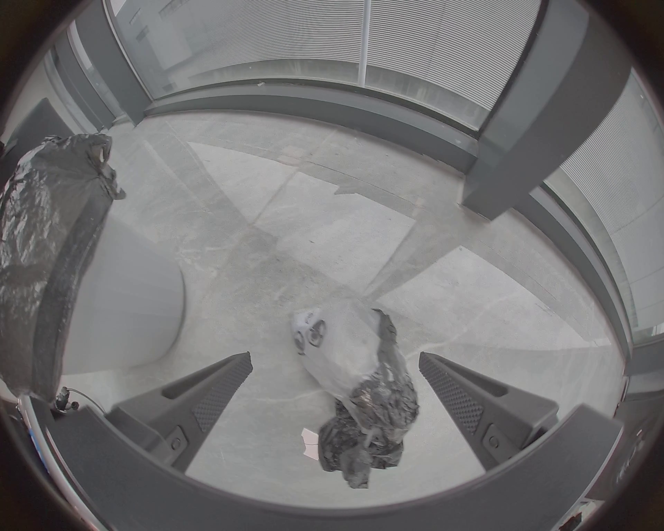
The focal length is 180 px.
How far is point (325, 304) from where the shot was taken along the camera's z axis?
8.78 inches
